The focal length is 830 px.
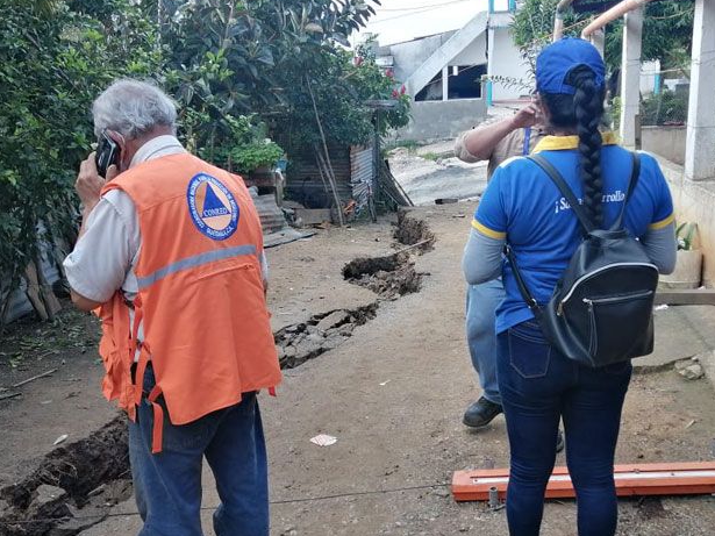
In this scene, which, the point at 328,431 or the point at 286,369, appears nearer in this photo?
the point at 328,431

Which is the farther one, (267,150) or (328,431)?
(267,150)

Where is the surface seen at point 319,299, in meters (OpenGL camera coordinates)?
(-0.39, -0.32, -8.40)

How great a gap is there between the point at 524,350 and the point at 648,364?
9.34 feet

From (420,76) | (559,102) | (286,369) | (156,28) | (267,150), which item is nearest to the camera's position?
(559,102)

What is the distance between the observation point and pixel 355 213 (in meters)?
14.5

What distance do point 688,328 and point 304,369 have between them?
2.75 metres

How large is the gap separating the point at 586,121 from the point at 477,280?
1.89 feet

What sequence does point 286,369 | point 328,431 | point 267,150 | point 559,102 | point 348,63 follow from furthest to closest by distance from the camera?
point 348,63
point 267,150
point 286,369
point 328,431
point 559,102

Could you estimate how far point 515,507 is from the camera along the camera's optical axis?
8.69 ft

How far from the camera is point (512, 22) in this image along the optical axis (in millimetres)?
24557

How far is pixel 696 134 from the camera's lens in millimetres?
7463

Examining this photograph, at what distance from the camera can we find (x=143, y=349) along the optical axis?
2.53 meters

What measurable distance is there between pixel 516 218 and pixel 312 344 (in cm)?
452

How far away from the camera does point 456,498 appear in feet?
12.0

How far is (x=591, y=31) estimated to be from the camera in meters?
12.4

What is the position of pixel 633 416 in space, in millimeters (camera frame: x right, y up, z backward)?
(1502, -810, -4434)

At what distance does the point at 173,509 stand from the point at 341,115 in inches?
475

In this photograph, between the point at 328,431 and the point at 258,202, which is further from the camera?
the point at 258,202

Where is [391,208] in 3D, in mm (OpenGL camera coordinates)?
(645, 1124, -15794)

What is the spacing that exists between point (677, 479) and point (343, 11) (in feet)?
36.7

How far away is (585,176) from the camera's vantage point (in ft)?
7.88

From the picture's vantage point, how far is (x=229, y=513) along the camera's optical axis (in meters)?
2.77
